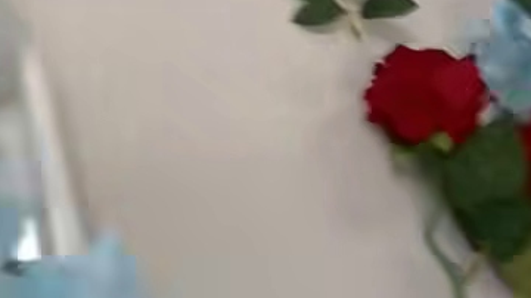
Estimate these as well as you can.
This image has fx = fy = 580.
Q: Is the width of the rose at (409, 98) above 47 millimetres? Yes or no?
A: Yes
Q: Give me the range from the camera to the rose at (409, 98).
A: 37.1 centimetres
